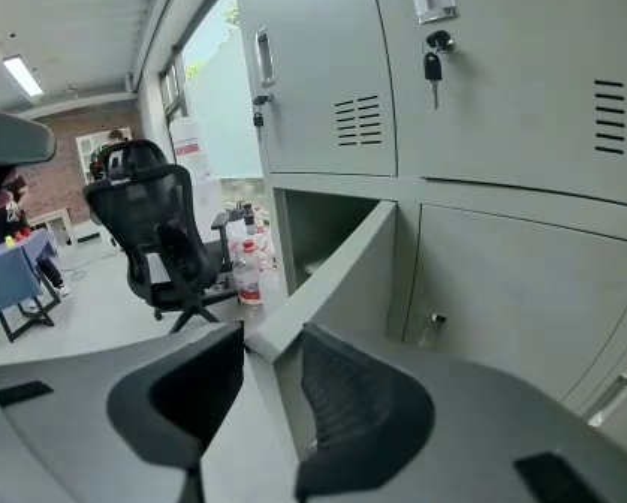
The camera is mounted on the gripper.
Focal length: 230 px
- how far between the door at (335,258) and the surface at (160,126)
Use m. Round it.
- approx. 3.98 m
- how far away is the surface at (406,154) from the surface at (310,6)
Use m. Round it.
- approx. 0.25 m
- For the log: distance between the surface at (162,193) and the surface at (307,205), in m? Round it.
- approx. 0.66 m
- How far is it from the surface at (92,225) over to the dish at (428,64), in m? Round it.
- I can't tell, because I don't see any dish.
